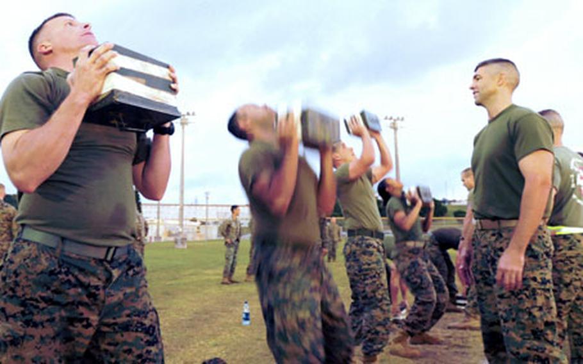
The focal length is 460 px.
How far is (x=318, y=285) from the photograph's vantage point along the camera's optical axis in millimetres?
2746

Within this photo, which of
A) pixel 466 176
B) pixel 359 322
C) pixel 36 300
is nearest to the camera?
pixel 36 300

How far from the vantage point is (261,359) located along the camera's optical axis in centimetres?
521

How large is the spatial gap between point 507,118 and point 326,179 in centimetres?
135

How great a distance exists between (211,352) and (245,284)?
6.48 metres

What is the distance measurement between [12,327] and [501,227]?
113 inches

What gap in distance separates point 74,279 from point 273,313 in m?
1.13

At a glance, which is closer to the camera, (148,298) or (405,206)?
(148,298)

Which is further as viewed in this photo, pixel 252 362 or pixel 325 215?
pixel 252 362

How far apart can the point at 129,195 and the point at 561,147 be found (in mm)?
3952

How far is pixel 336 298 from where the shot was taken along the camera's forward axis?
2.81 m

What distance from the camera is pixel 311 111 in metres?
2.57

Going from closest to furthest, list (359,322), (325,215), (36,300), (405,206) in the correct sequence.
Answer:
1. (36,300)
2. (325,215)
3. (359,322)
4. (405,206)

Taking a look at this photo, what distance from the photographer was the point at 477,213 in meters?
3.31

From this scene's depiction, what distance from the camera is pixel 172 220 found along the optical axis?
172 feet

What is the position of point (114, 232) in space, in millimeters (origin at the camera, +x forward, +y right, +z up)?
(2189, -842, -242)

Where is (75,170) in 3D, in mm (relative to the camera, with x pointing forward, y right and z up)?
(2129, -997, 55)

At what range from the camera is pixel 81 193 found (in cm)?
212

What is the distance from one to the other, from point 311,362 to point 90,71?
1.85m

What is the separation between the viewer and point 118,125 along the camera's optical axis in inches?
85.5

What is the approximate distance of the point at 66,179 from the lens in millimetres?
2109

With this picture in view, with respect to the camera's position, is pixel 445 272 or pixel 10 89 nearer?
pixel 10 89

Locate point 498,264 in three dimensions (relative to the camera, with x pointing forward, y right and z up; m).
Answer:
(3.00, 1.34, -0.54)
